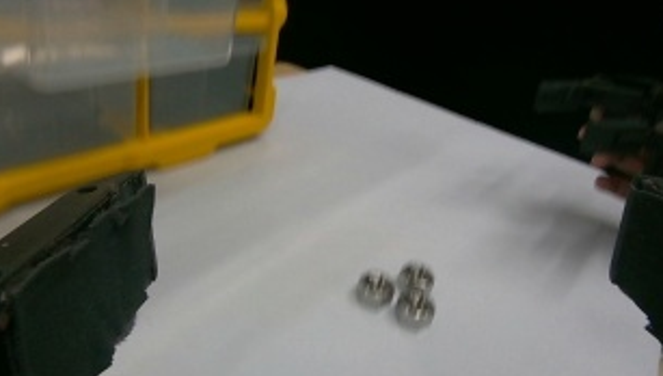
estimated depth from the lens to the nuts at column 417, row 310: 11.2 inches
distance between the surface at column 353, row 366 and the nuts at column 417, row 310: 2.2 inches
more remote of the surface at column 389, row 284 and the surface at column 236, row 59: the surface at column 236, row 59
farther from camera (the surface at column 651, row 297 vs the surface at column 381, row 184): the surface at column 381, row 184
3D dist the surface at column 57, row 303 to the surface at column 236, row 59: 14.8 inches
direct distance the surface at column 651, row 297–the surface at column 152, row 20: 9.3 inches
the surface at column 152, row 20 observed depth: 9.3 inches
